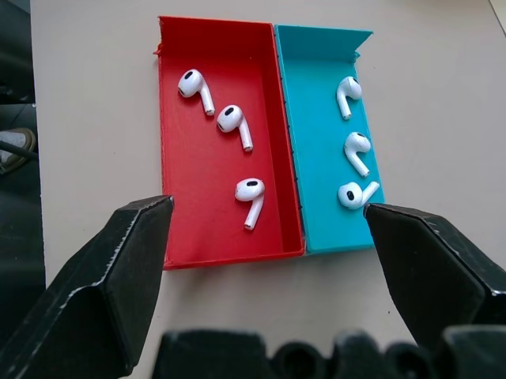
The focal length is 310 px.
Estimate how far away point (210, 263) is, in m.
0.153
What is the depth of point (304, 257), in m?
0.195
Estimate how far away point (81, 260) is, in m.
0.061
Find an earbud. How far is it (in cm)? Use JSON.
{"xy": [192, 83], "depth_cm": 19.7}
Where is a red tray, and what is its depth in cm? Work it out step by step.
Pixel: (204, 159)
Edge pixels: (161, 143), (289, 137)
Size in the image = sqrt((289 - 161)**2 + (143 - 137)**2) = 128 px
True size ~ 7.9 cm
Depth = focal length * true size / size in the image = 310 * 7.9 / 128 = 19.1 cm
